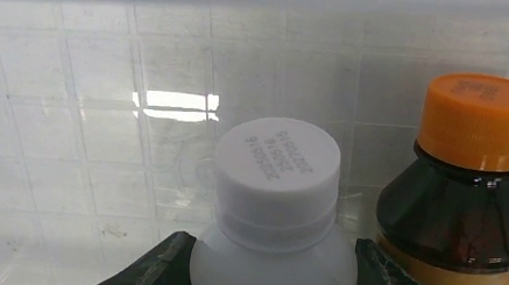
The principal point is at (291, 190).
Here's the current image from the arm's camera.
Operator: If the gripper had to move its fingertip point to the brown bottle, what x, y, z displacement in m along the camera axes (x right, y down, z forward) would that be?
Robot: (0.047, -0.010, -0.023)
